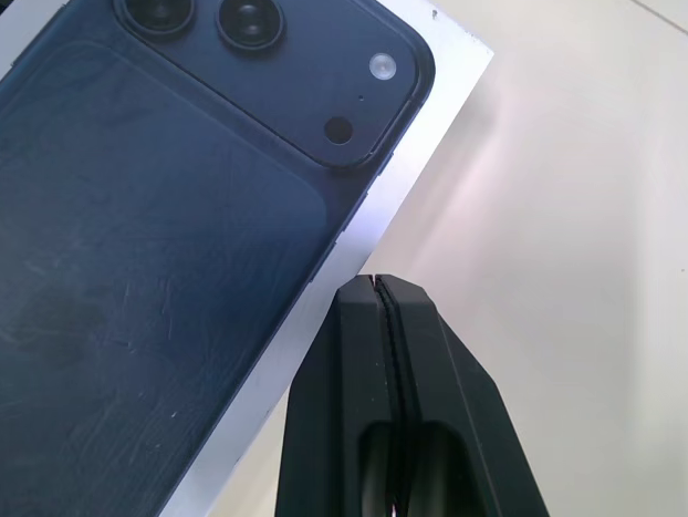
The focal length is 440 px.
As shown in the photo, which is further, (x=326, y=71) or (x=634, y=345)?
(x=634, y=345)

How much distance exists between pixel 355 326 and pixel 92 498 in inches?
2.49

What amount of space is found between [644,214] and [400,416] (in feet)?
0.481

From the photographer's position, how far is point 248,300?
0.308 feet

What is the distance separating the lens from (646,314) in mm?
154

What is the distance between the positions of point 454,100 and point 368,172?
0.029 m

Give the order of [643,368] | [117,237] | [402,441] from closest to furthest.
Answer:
1. [402,441]
2. [117,237]
3. [643,368]

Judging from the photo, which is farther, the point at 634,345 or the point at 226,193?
the point at 634,345

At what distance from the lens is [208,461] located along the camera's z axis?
8.8cm

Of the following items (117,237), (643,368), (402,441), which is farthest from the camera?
(643,368)

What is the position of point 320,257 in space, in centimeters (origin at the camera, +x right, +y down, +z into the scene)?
(-0.5, 0.0, 9.8)

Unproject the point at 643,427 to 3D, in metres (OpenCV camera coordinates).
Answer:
(0.100, 0.057, 0.146)

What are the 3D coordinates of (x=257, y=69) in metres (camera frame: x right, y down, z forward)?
(-0.020, -0.044, 0.101)

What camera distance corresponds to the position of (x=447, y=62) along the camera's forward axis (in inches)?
4.27

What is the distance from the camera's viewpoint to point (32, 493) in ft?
0.268

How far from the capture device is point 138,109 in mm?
94

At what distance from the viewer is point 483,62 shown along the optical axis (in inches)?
4.37

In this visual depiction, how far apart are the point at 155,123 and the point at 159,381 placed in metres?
0.055

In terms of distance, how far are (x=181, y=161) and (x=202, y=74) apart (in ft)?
0.069

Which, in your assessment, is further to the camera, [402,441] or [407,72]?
[407,72]

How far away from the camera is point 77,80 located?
93mm

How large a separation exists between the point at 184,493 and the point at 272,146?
0.076 metres

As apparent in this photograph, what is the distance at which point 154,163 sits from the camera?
0.093m
